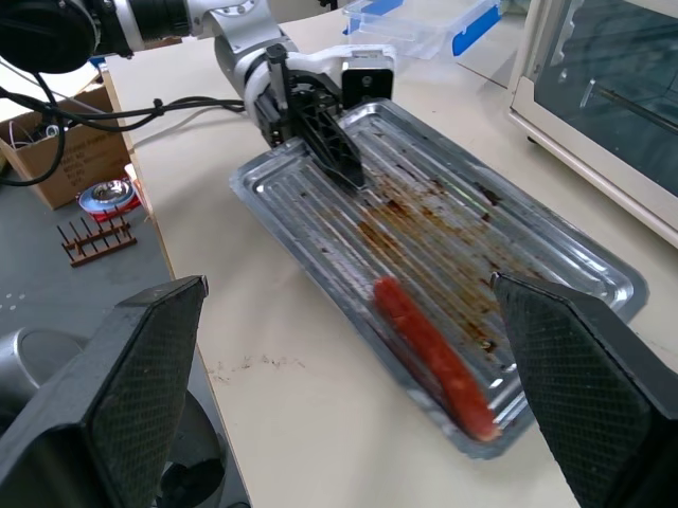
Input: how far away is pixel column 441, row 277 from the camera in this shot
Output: About 256 mm from the camera.
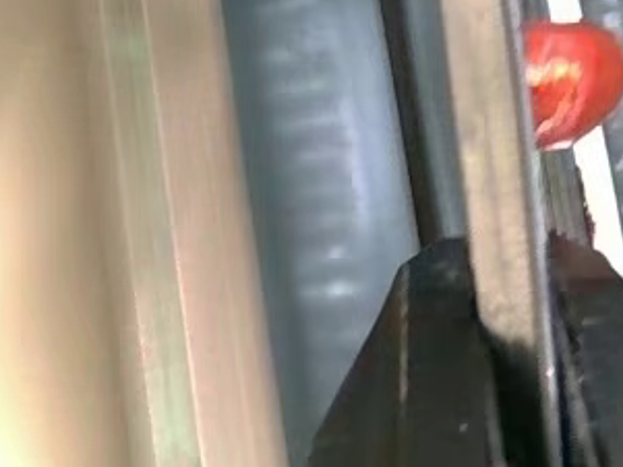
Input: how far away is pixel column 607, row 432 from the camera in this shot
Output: About 60 mm from the camera.
